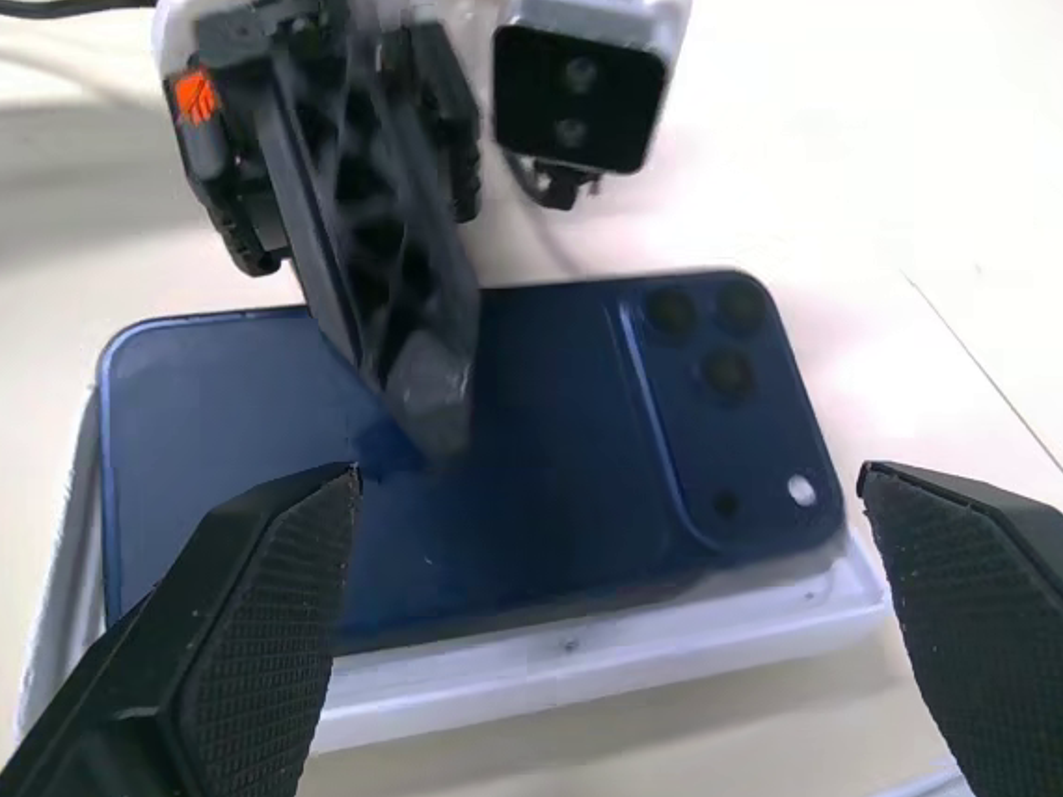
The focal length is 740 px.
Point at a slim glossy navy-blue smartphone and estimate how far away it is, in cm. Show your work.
Pixel: (650, 455)
Edge pixels: (104, 498), (820, 436)
Span in the image = √((820 − 104)² + (498 − 436)²) = 719 px
Physical span ≈ 16.0 cm
Distance = focal length × physical span / span in the image = 740 × 16.0 / 719 = 16.5 cm
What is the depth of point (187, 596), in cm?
6.5
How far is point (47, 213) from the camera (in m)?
0.23
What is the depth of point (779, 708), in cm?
16.4
